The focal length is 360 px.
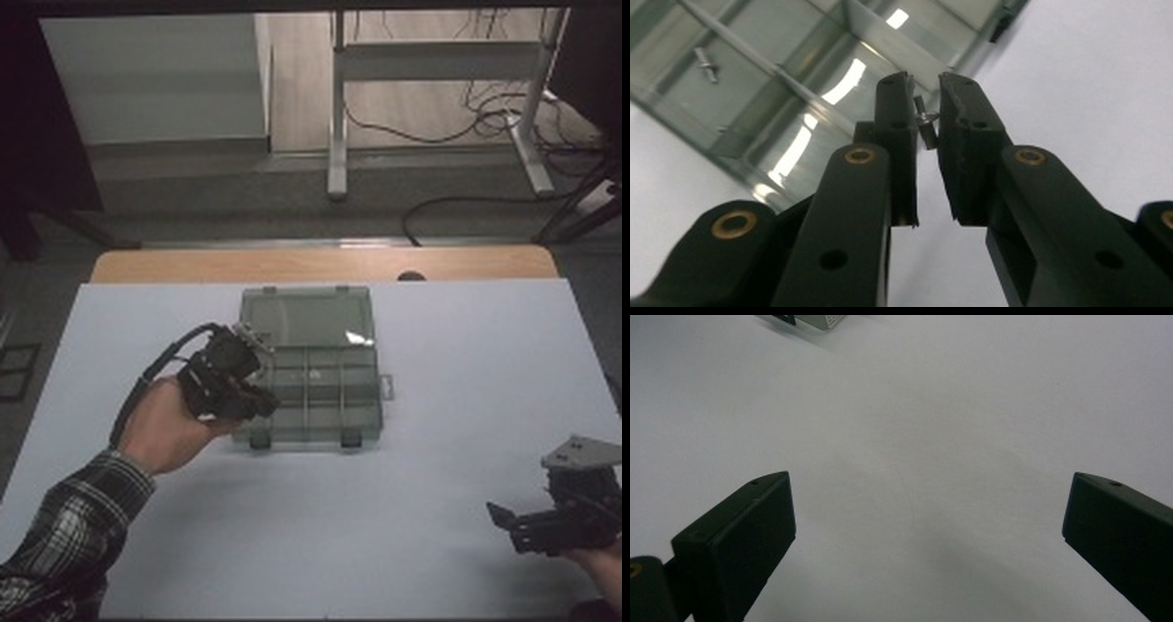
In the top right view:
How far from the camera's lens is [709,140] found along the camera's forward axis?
0.19 metres

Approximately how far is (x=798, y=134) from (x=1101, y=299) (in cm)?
17.3

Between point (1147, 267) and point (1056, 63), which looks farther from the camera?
point (1056, 63)

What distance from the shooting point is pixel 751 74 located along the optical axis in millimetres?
198

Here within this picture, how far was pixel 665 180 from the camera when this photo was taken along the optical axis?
18.9cm

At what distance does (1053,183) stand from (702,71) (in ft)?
0.64

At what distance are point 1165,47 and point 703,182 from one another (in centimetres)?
29.3

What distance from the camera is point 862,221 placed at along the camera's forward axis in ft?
0.21

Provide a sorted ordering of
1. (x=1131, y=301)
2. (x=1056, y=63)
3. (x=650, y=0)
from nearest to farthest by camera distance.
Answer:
(x=1131, y=301), (x=650, y=0), (x=1056, y=63)

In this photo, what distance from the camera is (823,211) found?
0.214ft

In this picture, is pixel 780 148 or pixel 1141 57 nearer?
pixel 780 148

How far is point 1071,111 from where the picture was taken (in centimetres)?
21.4

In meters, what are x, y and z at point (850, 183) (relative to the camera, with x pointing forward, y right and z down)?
(0.072, -0.010, 0.006)

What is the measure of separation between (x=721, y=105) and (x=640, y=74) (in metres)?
0.05

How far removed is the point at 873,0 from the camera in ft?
0.68

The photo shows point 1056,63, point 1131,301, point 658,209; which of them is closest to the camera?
point 1131,301

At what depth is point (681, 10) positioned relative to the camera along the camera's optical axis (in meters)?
0.20

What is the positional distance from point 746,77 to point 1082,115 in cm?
20.0

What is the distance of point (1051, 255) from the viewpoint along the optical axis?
0.06 meters

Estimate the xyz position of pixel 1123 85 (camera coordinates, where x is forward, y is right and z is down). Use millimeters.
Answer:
(219, 140, -43)

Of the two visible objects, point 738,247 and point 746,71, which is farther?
point 746,71

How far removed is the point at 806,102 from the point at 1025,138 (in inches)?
5.07

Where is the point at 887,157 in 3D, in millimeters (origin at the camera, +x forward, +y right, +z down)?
(81, -3, 1)
